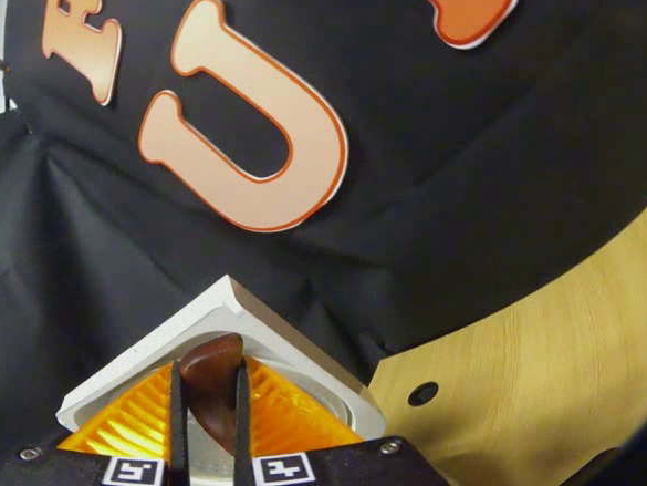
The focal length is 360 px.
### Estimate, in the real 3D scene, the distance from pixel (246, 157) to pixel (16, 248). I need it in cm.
About 62.7 centimetres

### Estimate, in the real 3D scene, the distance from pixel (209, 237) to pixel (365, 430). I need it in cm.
About 56.3 centimetres

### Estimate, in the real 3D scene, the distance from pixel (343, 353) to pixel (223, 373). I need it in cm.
About 66.0 centimetres

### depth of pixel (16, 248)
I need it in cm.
About 58.8 centimetres

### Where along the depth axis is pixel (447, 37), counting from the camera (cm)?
About 28.3 centimetres

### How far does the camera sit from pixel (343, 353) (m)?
About 0.741 metres

